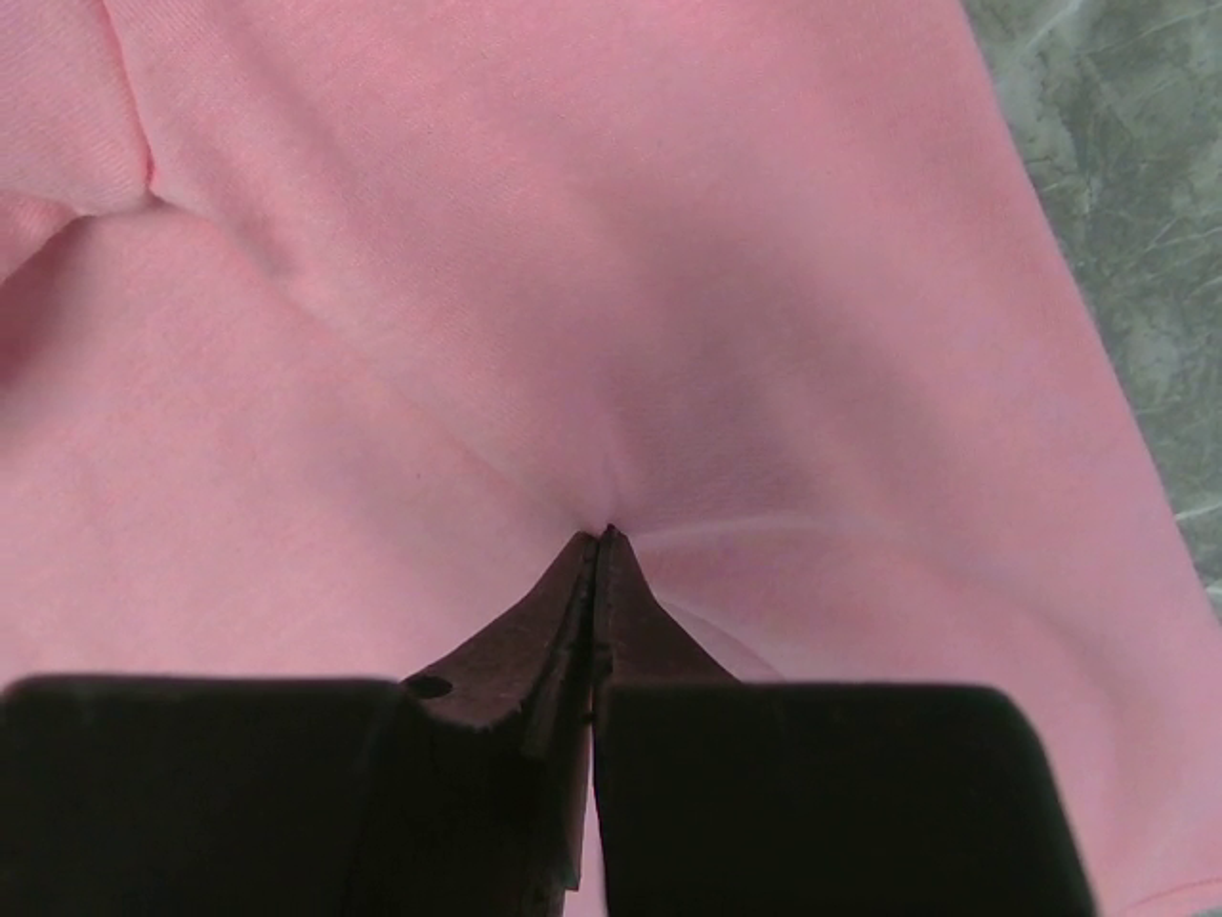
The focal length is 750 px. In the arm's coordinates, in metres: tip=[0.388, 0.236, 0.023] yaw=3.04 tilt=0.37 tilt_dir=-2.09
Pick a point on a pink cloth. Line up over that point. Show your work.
Pink cloth: pixel (602, 430)
Where the gripper would land: (597, 540)
Offset right in the picture ≈ 0.001 m
Offset up in the picture ≈ 0.025 m
Picture right, in the arm's axes = (cos(yaw), sin(yaw)) = (cos(3.04), sin(3.04)) = (-0.995, 0.101)
Picture up, in the arm's axes = (-sin(yaw), cos(yaw)) = (-0.101, -0.995)
Move = offset right × picture right + offset up × picture up = 0.001 × (-0.995, 0.101) + 0.025 × (-0.101, -0.995) = (-0.004, -0.025) m
New position = tip + move = (0.388, 0.236) + (-0.004, -0.025) = (0.384, 0.211) m
Distance to move = √((-0.004)² + (-0.025)²) = 0.025 m
Lined up to begin with (within 0.02 m)? 0.025 ≥ 0.02, so no
